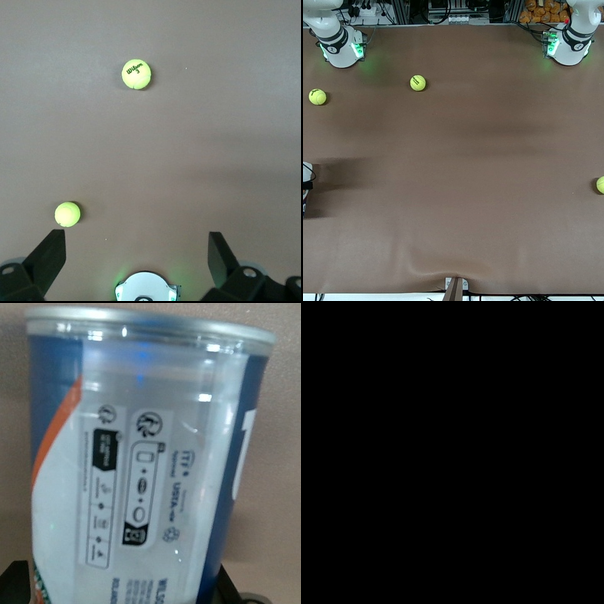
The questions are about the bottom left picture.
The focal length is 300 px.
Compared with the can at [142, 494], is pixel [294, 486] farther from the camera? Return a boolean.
True

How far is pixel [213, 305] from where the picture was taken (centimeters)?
12.4 cm.

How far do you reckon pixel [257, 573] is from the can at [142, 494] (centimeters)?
12.8 cm.

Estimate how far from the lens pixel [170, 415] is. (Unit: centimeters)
7.5 cm.

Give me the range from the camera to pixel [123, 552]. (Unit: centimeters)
8.4 cm.

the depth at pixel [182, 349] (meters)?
0.072 m.

